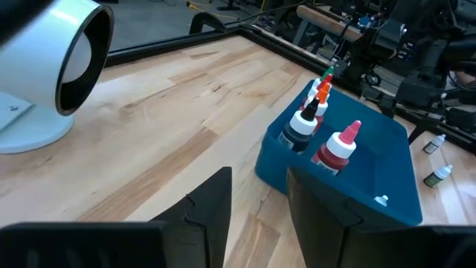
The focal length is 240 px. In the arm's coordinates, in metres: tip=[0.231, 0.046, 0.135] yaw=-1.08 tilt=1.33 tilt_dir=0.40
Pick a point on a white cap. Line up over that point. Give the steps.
White cap: at (303, 126)
Going straight down, the gripper lands: below the picture
Error right in the picture ≈ 0.075 m
Error up in the picture ≈ 0.143 m
Picture right, in the arm's axes = (cos(yaw), sin(yaw)) = (cos(-1.08), sin(-1.08)) = (0.471, -0.882)
Picture up, in the arm's axes = (-sin(yaw), cos(yaw)) = (0.882, 0.471)
Move = error right × picture right + error up × picture up = 0.075 × (0.471, -0.882) + 0.143 × (0.882, 0.471) = (0.161, 0.001) m
Target = tip + move = (0.231, 0.046) + (0.161, 0.001) = (0.392, 0.047) m
Length of the move = √(0.161² + 0.001²) = 0.161 m
Lined up already (within 0.02 m)? 0.161 ≥ 0.02, so no
